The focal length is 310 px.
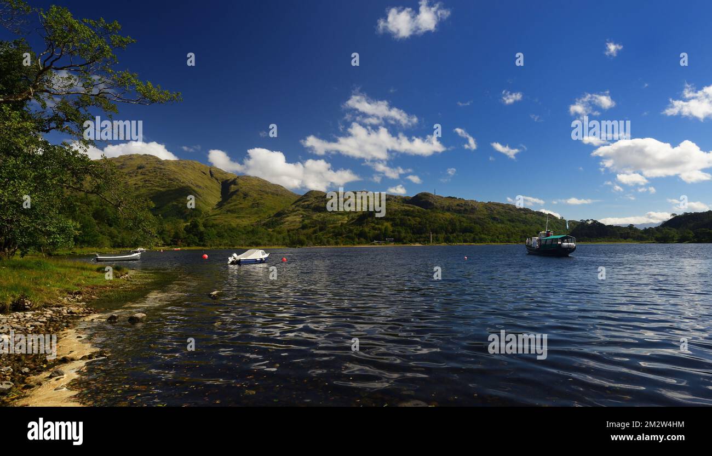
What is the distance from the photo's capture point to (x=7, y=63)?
2648cm

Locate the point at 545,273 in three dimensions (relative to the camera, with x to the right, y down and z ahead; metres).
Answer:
(31.09, 7.42, 50.28)

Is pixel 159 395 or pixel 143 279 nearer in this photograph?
pixel 159 395

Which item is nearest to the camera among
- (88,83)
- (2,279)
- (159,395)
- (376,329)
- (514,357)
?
(159,395)

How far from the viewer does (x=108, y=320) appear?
63.6 feet

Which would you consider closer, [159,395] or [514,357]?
[159,395]

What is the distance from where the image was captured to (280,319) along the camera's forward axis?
20.3m

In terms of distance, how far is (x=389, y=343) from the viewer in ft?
48.9

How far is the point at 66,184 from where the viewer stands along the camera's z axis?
3152 cm

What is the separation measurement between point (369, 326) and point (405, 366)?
6570mm

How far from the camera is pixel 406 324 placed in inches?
734

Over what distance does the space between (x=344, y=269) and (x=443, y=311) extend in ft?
130

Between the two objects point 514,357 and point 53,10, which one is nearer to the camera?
point 514,357

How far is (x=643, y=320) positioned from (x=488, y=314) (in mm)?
9037

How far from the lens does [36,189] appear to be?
2555 cm

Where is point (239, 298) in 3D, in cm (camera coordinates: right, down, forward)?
(-1100, 662, 2878)

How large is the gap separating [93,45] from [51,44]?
318 cm

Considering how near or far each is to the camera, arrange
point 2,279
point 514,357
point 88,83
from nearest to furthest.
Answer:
1. point 514,357
2. point 2,279
3. point 88,83

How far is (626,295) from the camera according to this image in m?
28.5

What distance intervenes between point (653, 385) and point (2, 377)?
2155 cm

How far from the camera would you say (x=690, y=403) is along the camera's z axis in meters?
8.68

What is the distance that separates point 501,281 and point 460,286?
323 inches

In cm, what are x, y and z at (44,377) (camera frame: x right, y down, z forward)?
(-1081, 518, 1062)
